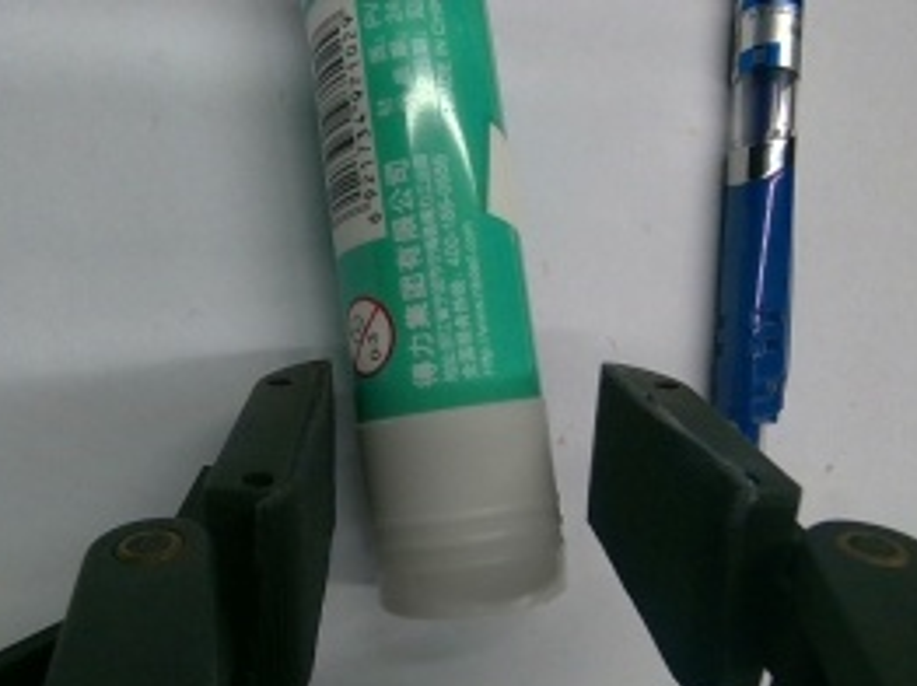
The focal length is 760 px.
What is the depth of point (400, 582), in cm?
9.8
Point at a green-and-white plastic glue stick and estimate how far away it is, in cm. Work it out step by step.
Location: (442, 264)
Opposite edges: (344, 314), (524, 287)
Apparent span = √((524 - 344)² + (314 - 287)²) = 182 px
Actual span ≈ 2.3 cm
Depth = focal length × actual span / apparent span = 760 × 2.3 / 182 = 9.6 cm
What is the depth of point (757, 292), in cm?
13.4
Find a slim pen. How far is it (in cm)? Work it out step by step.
Location: (761, 225)
Opposite edges: (723, 217), (793, 221)
Apparent span = √((793 - 723)² + (221 - 217)²) = 70 px
Actual span ≈ 1.2 cm
Depth = focal length × actual span / apparent span = 760 × 1.2 / 70 = 13.0 cm
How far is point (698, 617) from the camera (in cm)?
7.9
